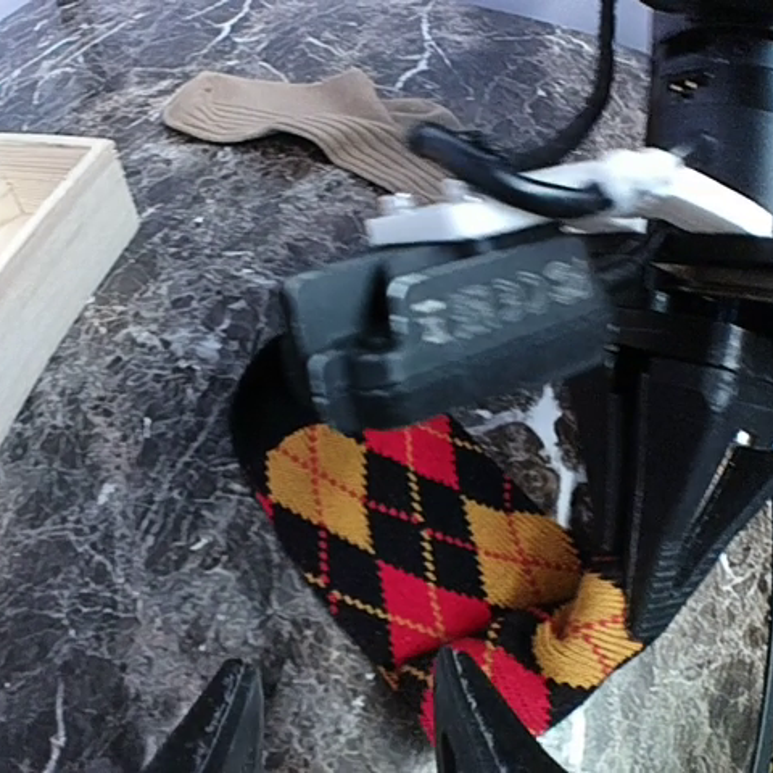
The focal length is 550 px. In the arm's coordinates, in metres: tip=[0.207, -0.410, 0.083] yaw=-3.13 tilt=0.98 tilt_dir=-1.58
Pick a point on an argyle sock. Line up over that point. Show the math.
Argyle sock: at (425, 554)
Going straight down, the gripper lands at: (341, 687)
Gap right in the picture: about 0.027 m
Gap up in the picture: about 0.042 m
Picture right, in the arm's axes = (cos(yaw), sin(yaw)) = (cos(-3.13), sin(-3.13)) = (-1.000, -0.012)
Picture up, in the arm's axes = (-sin(yaw), cos(yaw)) = (0.012, -1.000)
Move = gap right * picture right + gap up * picture up = 0.027 * (-1.000, -0.012) + 0.042 * (0.012, -1.000) = (-0.026, -0.042) m
New position = tip + move = (0.207, -0.410) + (-0.026, -0.042) = (0.181, -0.452) m
Length of the move = sqrt((-0.026)^2 + (-0.042)^2) = 0.049 m
Lined up already (within 0.02 m)? 0.049 >= 0.02, so no
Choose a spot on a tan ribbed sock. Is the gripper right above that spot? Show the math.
Tan ribbed sock: at (340, 113)
Going straight down, the gripper lands at: (341, 687)
Gap right in the picture: about 0.003 m
Gap up in the picture: about 0.283 m
Picture right, in the arm's axes = (cos(yaw), sin(yaw)) = (cos(-3.13), sin(-3.13)) = (-1.000, -0.012)
Picture up, in the arm's axes = (-sin(yaw), cos(yaw)) = (0.012, -1.000)
Move = gap right * picture right + gap up * picture up = 0.003 * (-1.000, -0.012) + 0.283 * (0.012, -1.000) = (0.000, -0.283) m
New position = tip + move = (0.207, -0.410) + (0.000, -0.283) = (0.207, -0.693) m
Length of the move = sqrt(0.000^2 + (-0.283)^2) = 0.283 m
Lined up (within 0.02 m)? 0.283 >= 0.02, so no
